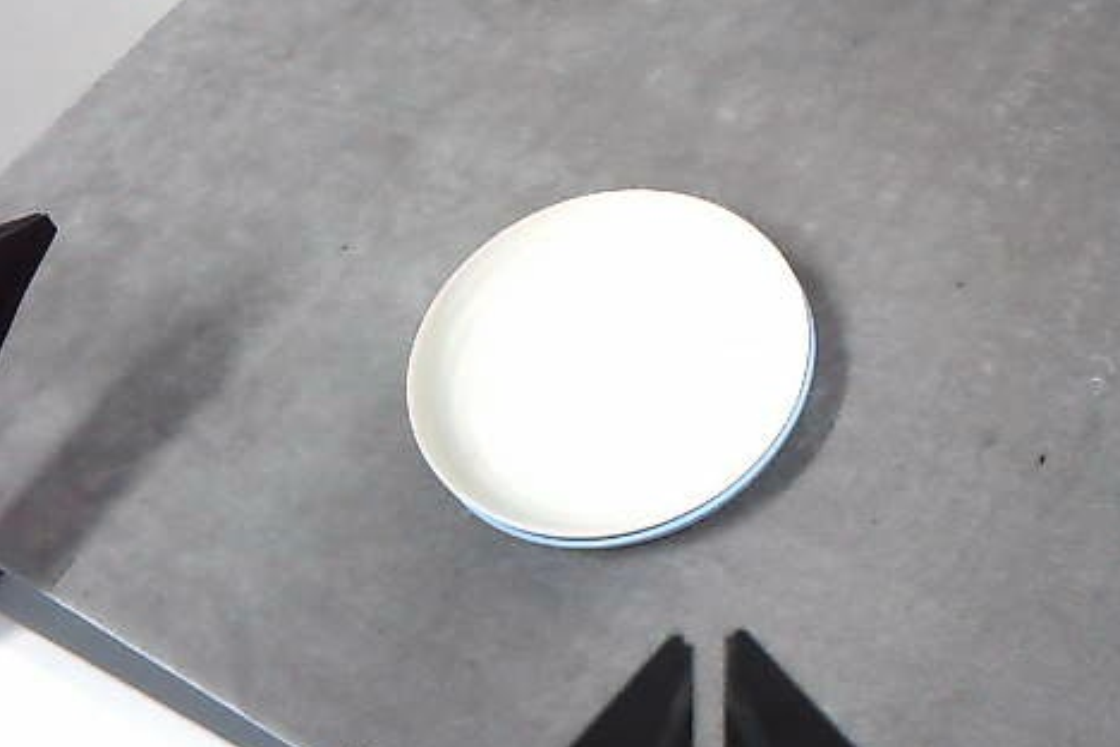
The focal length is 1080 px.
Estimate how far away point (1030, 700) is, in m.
0.42
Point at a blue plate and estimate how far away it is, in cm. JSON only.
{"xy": [745, 480], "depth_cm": 48.5}
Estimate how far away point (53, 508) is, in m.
0.60
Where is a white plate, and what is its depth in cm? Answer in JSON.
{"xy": [611, 365], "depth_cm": 55.1}
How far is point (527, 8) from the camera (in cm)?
75.3
